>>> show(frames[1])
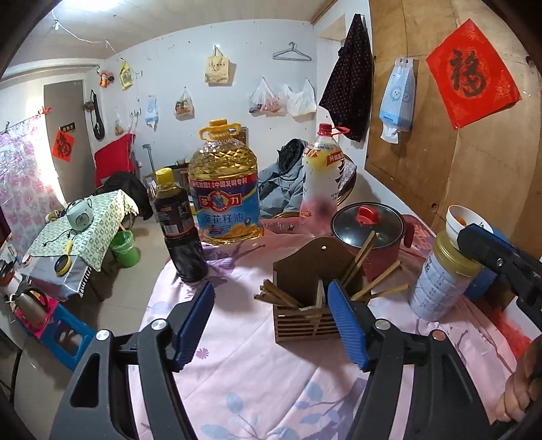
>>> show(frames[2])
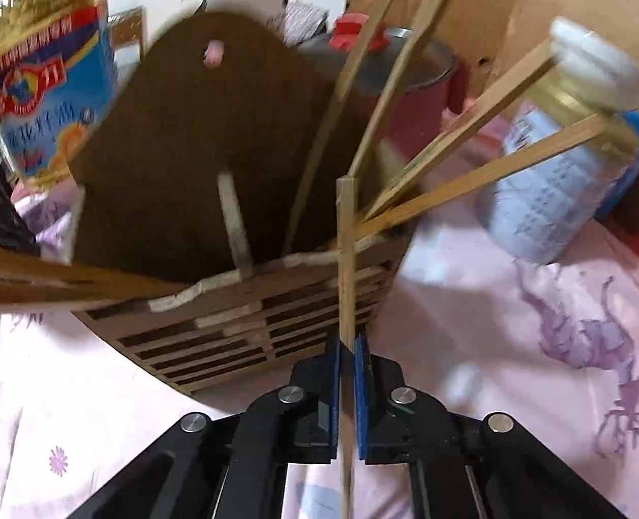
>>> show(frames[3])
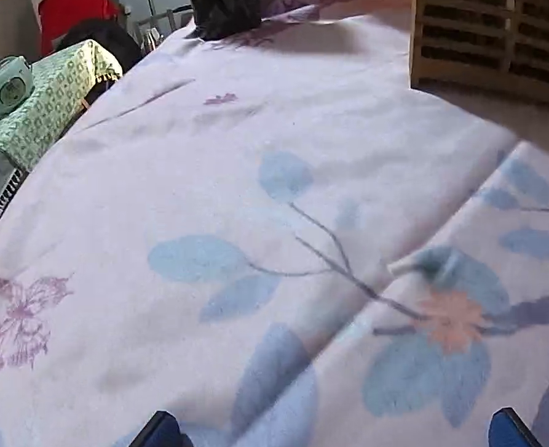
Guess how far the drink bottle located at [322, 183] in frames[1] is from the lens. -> 47.1 centimeters
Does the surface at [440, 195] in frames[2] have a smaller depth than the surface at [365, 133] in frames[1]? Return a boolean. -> True
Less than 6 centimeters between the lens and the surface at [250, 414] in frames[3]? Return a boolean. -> False
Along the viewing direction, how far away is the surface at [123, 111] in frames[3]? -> 28.2 centimeters
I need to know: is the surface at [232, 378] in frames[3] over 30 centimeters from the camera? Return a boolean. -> False
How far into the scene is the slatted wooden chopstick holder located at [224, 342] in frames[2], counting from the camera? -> 14.0 centimeters
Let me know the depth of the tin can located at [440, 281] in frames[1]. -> 29.9 centimeters
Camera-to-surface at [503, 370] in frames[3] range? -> 10.5 centimeters
